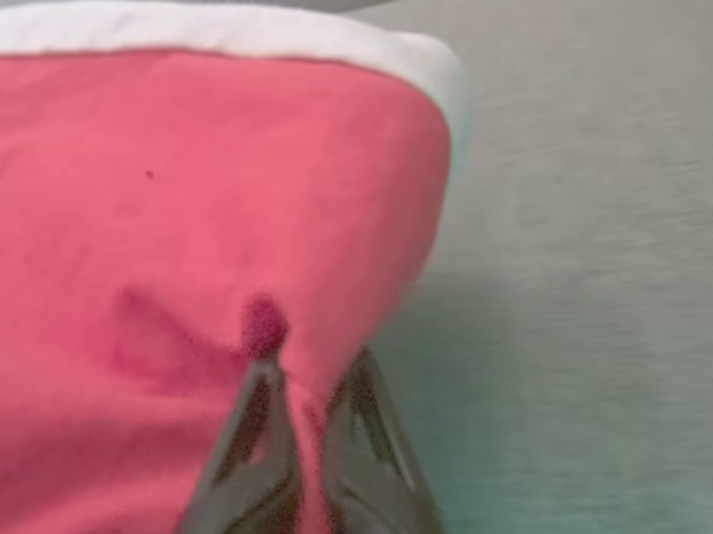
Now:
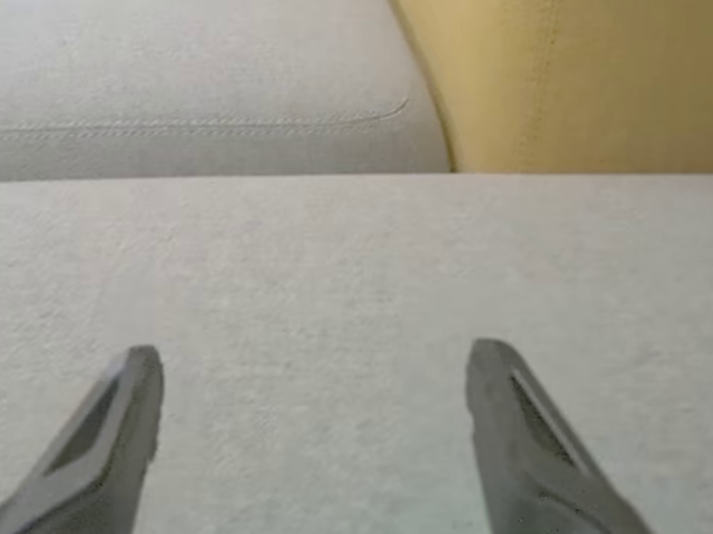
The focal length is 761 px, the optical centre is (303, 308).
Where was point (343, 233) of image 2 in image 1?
[458, 36]
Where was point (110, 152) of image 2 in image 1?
hidden
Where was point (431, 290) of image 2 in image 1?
[570, 70]
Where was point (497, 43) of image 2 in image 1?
out of view
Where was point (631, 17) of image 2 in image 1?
out of view
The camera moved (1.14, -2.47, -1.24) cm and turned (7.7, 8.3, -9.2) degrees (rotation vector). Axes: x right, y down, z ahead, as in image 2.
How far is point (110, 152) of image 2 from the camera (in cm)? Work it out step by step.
Match in image 1: hidden, so can't triangulate
Depth by eye ≈ 52.8 cm
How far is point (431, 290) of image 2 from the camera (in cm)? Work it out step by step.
Match in image 1: (570, 70)
Lens distortion: small
With the camera's turn undone = (570, 70) rotated by (-7.7, -8.3, 9.2) degrees = (470, 219)
Shift in y = 219 − 290 = -71 px
Pixels from centre = 219 − 308 = -89 px
Depth = (focal length × move down − pixels from centre × move ahead) ÷ shift = (761 × (-2.47) − (-89) × (-1.24)) ÷ (-71) = (-1879.67 − 110.36) ÷ (-71) = -1990.03 ÷ (-71) = 28.0 cm
